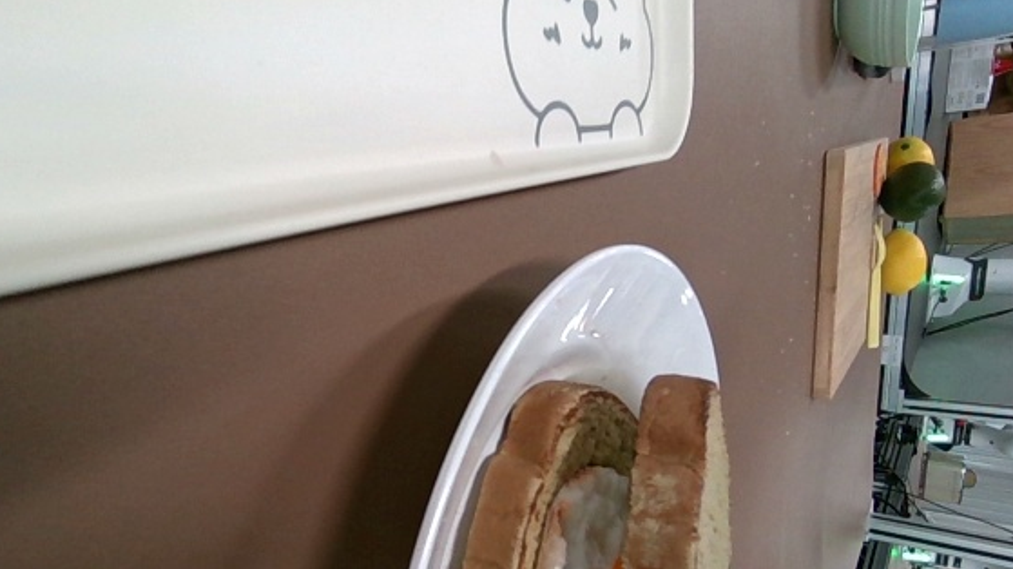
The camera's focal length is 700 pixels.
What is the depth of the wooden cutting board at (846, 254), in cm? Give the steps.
Real size ≈ 24.1 cm
Edges: (832, 395), (857, 145)
Size in pixels = sqrt((857 - 832)^2 + (395 - 145)^2) = 251 px
Depth = focal length * real size / size in pixels = 700 * 24.1 / 251 = 67.2 cm
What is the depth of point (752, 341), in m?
0.470
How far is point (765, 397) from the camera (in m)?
0.516
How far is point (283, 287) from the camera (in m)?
0.145
